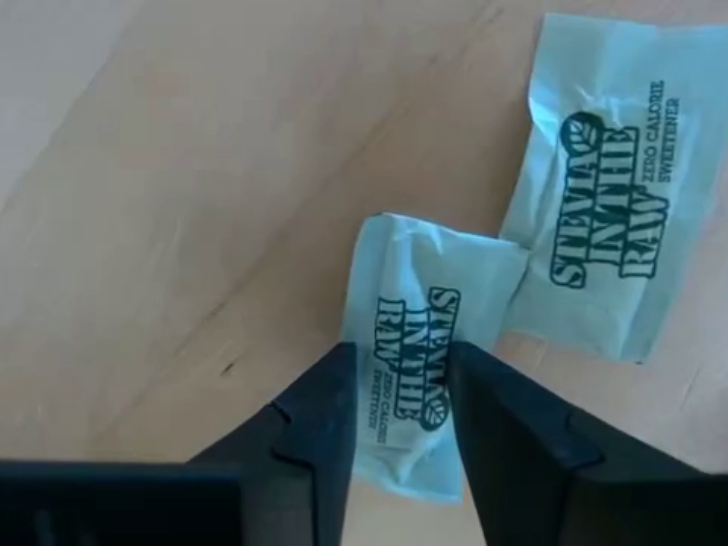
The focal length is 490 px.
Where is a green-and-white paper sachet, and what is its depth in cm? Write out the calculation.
Pixel: (639, 85)
Opposite edges: (525, 160), (711, 197)
Size in the image = √((711 - 525)² + (197 - 160)²) = 190 px
Physical size ≈ 3.4 cm
Depth = focal length · physical size / size in the image = 490 · 3.4 / 190 = 8.8 cm
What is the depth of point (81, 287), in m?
0.100
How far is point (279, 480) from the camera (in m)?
0.043
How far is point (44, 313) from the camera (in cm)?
10.3
